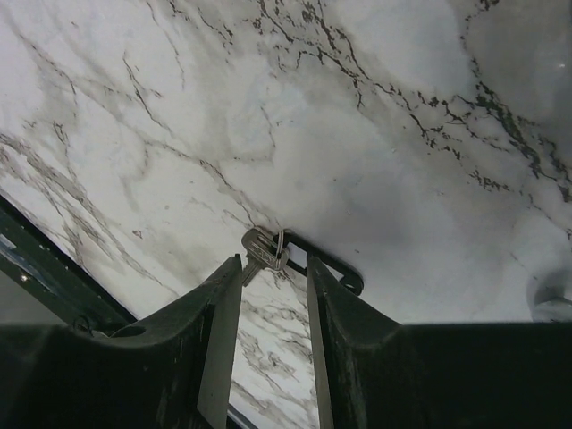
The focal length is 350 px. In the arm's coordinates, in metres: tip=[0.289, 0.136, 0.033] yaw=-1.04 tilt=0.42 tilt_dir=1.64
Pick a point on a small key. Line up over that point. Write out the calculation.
Small key: at (261, 248)
Where the gripper would land: (289, 236)
Gap right in the picture: about -0.014 m
Gap up in the picture: about -0.010 m
Picture right, in the arm's axes = (cos(yaw), sin(yaw)) = (cos(-1.04), sin(-1.04)) = (0.506, -0.862)
Picture up, in the arm's axes = (-sin(yaw), cos(yaw)) = (0.862, 0.506)
Move = gap right * picture right + gap up * picture up = -0.014 * (0.506, -0.862) + (-0.010) * (0.862, 0.506) = (-0.016, 0.007) m
New position = tip + move = (0.289, 0.136) + (-0.016, 0.007) = (0.273, 0.143) m
Distance to move = sqrt((-0.016)^2 + 0.007^2) = 0.017 m
Already lined up (within 0.02 m)? 0.017 < 0.02, so yes
